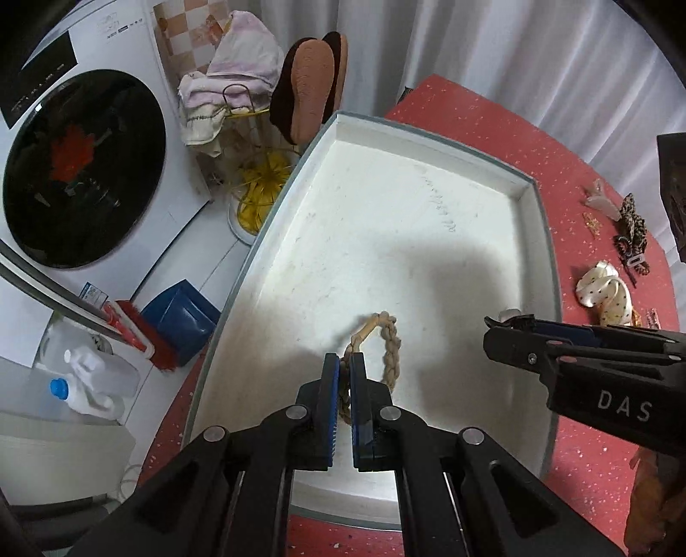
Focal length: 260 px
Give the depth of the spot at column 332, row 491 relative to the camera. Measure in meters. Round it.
Approx. 0.12 m

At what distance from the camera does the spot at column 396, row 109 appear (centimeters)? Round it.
Approx. 28 cm

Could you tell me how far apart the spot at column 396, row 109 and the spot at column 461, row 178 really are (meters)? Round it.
Approx. 0.14 m

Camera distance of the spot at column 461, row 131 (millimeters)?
Approx. 279 mm

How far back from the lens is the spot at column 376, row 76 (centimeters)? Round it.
Approx. 52 cm

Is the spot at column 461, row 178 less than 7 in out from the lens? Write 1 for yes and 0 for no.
0

